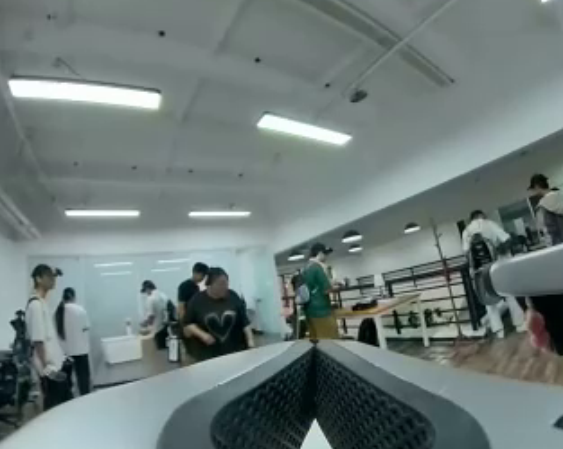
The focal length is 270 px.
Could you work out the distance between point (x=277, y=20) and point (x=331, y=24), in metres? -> Roughly 0.56 metres
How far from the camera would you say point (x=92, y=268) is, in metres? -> Roughly 4.91 metres
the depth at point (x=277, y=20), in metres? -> Roughly 2.26 metres
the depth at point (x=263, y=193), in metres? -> Roughly 6.60 metres
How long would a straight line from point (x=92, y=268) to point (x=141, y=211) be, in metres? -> Roughly 1.52 metres
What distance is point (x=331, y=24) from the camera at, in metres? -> Roughly 2.35 metres
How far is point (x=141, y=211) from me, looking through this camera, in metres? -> Roughly 5.61 metres
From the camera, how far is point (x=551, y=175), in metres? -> Roughly 4.60 metres
